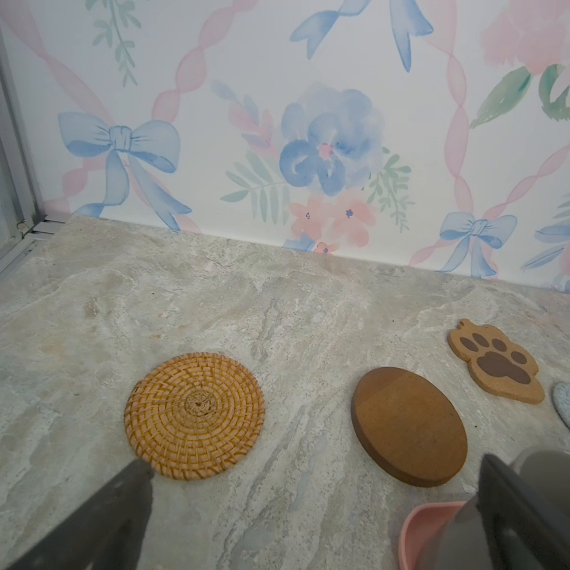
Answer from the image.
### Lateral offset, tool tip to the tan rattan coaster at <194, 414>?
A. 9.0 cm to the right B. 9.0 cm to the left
B

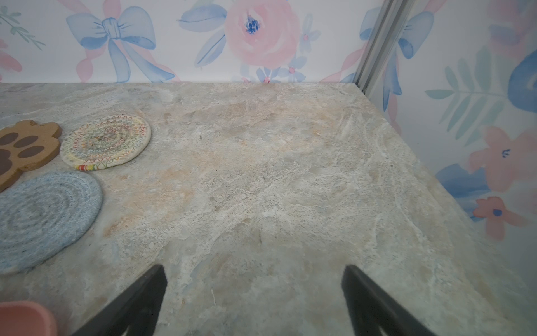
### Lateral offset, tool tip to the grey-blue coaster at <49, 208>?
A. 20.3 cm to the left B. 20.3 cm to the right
A

